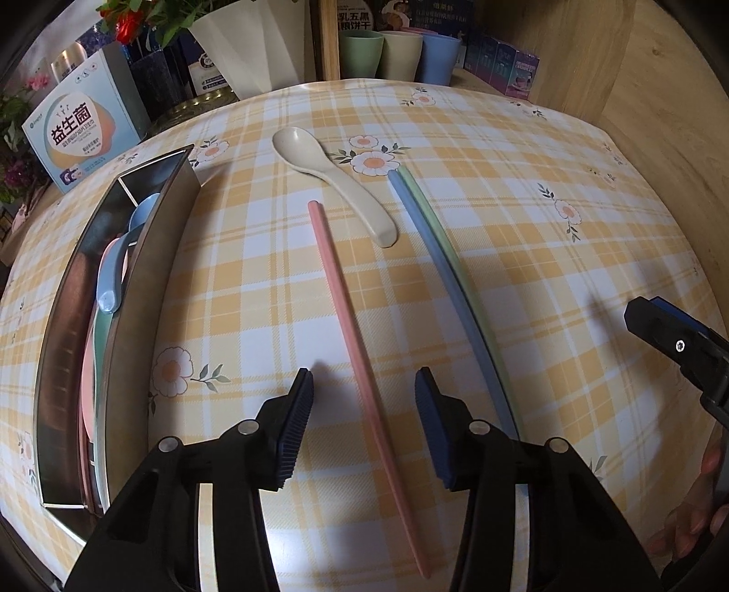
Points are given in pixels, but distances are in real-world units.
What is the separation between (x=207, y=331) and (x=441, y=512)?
0.15m

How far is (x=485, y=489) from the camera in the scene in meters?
0.05

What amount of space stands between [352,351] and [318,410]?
34mm

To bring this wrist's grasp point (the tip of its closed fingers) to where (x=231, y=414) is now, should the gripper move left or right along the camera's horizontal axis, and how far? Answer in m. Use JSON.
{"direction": "left", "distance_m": 0.065}

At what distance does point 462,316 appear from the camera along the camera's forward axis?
0.14 metres

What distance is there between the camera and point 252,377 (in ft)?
0.42

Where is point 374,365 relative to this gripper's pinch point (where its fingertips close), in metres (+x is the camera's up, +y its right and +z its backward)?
(0.005, 0.006, -0.002)

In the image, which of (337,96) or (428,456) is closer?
(428,456)

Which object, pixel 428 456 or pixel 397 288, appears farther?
pixel 397 288

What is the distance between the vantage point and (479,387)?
12.6 centimetres

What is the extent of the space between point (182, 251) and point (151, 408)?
10.9 centimetres

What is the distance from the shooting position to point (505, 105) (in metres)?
0.31

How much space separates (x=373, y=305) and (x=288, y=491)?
4.05 inches

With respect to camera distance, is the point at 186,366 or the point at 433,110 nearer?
the point at 186,366

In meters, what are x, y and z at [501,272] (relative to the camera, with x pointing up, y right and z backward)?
(0.019, 0.086, -0.159)

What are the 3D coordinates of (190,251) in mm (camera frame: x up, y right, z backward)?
(36, -121, -168)

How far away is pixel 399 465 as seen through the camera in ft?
0.36

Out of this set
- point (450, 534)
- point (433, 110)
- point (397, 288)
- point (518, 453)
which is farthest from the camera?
point (433, 110)

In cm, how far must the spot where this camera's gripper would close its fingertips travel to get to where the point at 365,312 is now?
3.4

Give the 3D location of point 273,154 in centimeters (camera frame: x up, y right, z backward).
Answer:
(13.5, -8.1, -22.0)

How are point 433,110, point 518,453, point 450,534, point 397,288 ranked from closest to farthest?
point 518,453 → point 450,534 → point 397,288 → point 433,110

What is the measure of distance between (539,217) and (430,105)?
20.7 centimetres

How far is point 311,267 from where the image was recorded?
160 mm

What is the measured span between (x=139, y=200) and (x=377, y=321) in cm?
25.4

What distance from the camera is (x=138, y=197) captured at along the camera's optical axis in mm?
191

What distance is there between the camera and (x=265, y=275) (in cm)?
15.7

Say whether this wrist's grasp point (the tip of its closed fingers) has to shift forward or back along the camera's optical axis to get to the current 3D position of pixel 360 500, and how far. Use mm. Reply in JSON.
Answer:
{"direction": "back", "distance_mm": 28}
